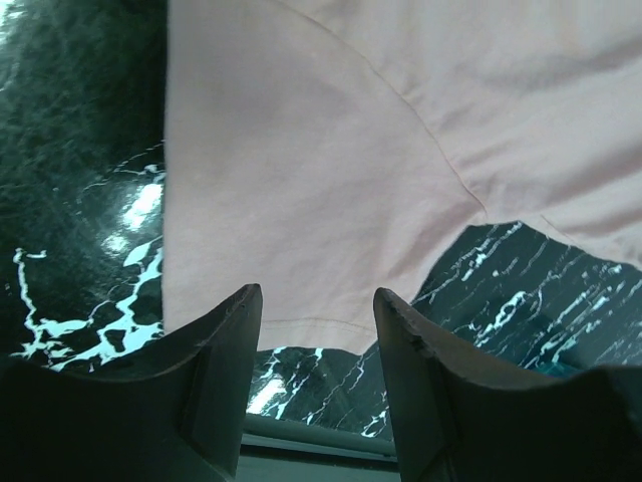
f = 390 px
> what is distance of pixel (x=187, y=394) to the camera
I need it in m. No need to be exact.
Somewhere near 0.07 metres.
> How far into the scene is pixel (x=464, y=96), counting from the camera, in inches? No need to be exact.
It's roughly 8 inches from the lens.
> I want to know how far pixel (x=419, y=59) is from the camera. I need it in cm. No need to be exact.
About 19 centimetres from the camera.
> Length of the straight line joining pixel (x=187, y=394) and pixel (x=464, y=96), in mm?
Roughly 205 millimetres.
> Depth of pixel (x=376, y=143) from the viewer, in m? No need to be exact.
I'd say 0.21 metres.
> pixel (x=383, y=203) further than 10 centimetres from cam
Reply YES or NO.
YES.
